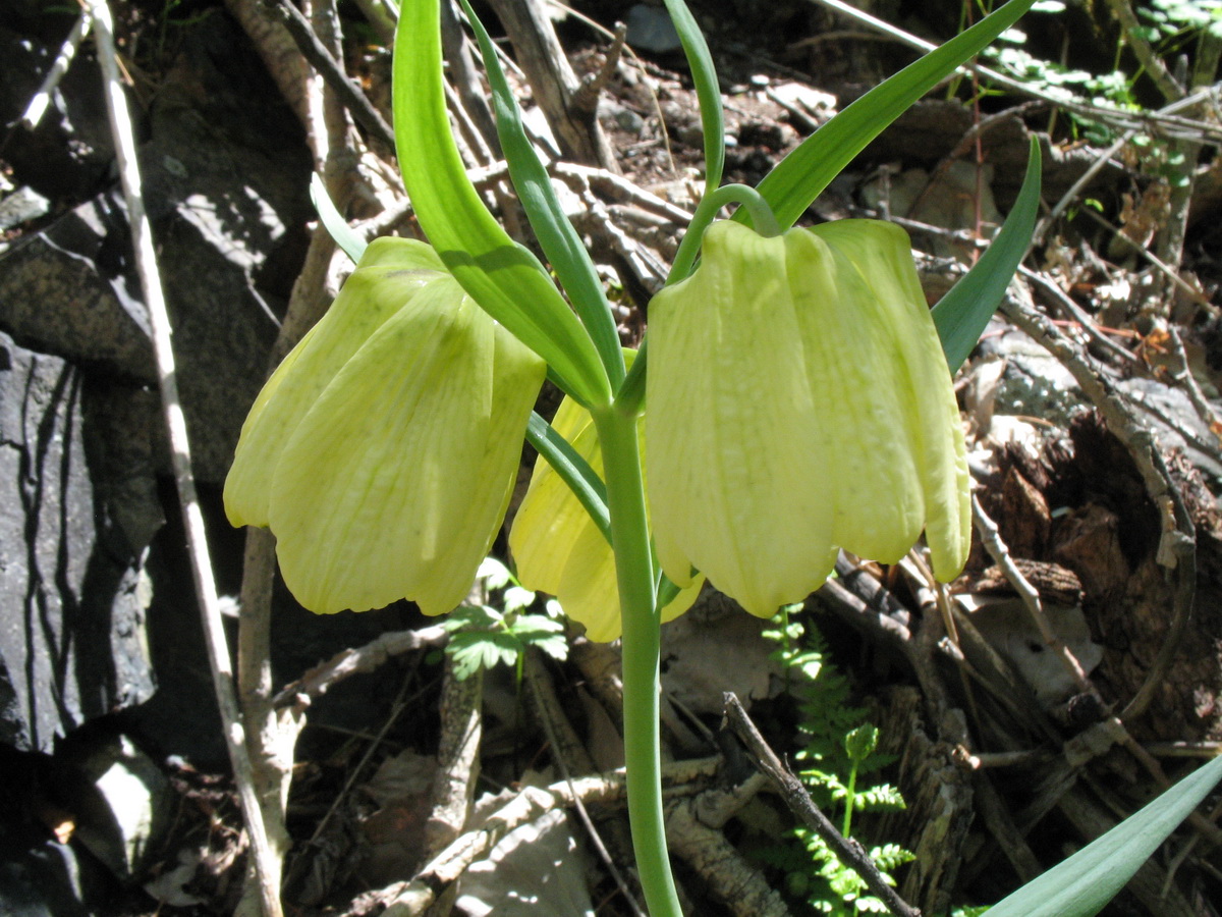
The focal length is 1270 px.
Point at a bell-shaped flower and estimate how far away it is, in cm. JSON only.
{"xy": [799, 415], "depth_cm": 12.6}
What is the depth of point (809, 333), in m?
0.131
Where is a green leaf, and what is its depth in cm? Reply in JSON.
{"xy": [990, 274], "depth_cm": 16.4}
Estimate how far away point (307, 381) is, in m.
0.146
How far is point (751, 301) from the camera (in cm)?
12.9
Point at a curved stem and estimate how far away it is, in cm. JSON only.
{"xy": [710, 214], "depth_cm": 14.7}
